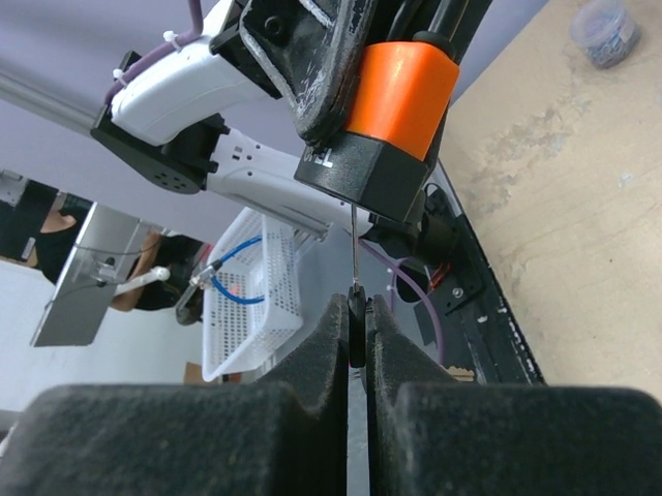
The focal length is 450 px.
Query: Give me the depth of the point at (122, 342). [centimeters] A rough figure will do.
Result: The point at (122, 342) is at a depth of 277 centimeters.
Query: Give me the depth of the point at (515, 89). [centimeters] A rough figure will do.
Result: The point at (515, 89) is at a depth of 63 centimeters.
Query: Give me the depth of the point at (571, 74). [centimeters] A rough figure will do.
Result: The point at (571, 74) is at a depth of 55 centimeters.
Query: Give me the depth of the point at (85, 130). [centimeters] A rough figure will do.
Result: The point at (85, 130) is at a depth of 74 centimeters.
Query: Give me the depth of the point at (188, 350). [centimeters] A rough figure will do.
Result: The point at (188, 350) is at a depth of 300 centimeters.
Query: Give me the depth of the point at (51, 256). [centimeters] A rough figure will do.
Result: The point at (51, 256) is at a depth of 177 centimeters.
